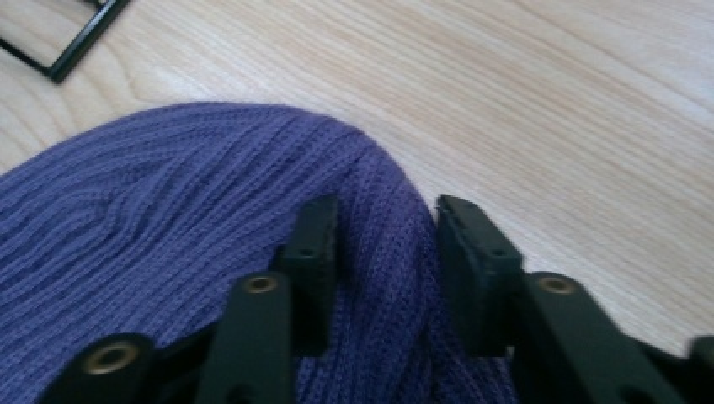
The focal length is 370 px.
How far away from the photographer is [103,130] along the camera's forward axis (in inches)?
4.48

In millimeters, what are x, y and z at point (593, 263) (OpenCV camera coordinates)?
(72, 19, 110)

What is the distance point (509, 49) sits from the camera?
12.8 centimetres

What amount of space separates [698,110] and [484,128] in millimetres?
68

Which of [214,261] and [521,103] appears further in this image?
[521,103]

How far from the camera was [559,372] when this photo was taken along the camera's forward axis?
0.050m

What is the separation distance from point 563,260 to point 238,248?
0.096m

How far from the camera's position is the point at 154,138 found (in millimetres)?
109

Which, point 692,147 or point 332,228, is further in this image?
point 692,147

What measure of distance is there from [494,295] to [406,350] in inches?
1.18

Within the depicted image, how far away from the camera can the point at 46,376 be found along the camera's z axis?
93 millimetres

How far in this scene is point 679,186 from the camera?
0.370 ft

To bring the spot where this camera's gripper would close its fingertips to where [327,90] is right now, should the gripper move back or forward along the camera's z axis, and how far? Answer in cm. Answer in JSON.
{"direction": "forward", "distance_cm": 1.8}

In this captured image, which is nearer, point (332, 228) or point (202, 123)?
point (332, 228)

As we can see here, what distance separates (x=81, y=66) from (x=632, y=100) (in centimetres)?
20.1

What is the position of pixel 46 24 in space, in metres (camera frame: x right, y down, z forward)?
(-0.127, -0.072, 0.149)

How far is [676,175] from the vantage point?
114 mm

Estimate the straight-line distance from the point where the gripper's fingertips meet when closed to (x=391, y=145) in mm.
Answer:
28

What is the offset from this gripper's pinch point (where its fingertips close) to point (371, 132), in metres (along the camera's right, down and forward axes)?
(-0.004, -0.030, 0.014)

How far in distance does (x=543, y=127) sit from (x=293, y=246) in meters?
0.094

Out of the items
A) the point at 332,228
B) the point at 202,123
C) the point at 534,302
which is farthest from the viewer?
the point at 202,123

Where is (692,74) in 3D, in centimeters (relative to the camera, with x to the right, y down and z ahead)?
(11.1, -4.2, 12.0)

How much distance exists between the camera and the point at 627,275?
0.108m

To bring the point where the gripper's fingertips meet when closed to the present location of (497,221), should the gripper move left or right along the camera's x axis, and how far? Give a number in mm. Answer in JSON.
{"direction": "right", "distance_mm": 36}

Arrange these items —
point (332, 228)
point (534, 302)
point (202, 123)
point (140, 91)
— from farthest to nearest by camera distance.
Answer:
1. point (140, 91)
2. point (202, 123)
3. point (332, 228)
4. point (534, 302)

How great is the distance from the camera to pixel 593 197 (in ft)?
0.375

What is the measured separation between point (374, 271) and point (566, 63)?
0.099 m
